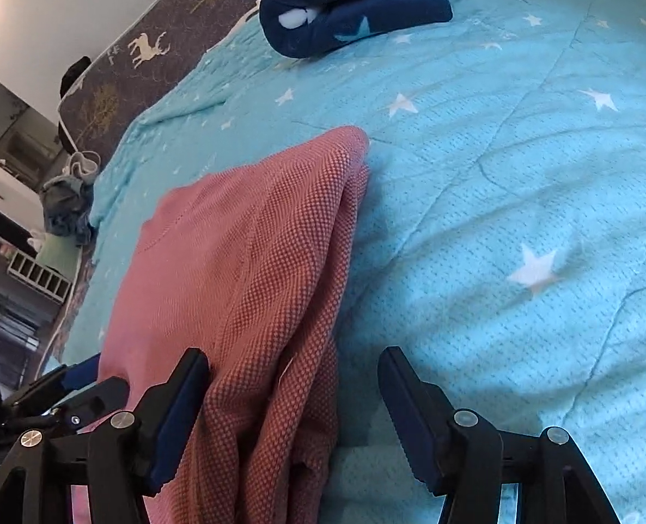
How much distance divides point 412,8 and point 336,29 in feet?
0.277

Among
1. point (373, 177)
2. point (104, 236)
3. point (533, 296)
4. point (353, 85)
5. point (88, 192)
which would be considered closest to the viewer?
point (533, 296)

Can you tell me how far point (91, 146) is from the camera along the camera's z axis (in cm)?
121.0

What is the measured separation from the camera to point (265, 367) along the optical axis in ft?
0.326

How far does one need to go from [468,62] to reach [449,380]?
0.229 m

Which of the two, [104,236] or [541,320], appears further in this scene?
[104,236]

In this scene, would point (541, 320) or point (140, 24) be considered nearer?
point (541, 320)

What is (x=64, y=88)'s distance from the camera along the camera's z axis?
1.114m

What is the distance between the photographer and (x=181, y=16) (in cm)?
87.9

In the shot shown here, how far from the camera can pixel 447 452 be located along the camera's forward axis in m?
0.066

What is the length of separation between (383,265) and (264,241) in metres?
0.055

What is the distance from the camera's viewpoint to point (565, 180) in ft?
0.415

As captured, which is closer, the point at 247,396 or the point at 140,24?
the point at 247,396

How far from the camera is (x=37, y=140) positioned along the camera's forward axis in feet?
8.614

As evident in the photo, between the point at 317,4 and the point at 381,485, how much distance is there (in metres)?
0.391

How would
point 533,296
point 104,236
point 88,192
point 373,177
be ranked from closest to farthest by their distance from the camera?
point 533,296 < point 373,177 < point 104,236 < point 88,192

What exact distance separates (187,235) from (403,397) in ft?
0.522

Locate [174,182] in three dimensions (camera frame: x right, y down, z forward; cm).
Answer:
(-20.1, -11.0, 41.9)

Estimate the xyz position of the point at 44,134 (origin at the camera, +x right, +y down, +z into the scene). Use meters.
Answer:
(-3.120, -1.492, 2.636)

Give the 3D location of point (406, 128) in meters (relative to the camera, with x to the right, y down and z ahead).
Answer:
(0.053, -0.083, 0.194)

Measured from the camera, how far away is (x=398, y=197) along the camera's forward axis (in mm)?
167

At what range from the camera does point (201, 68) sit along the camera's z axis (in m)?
0.781
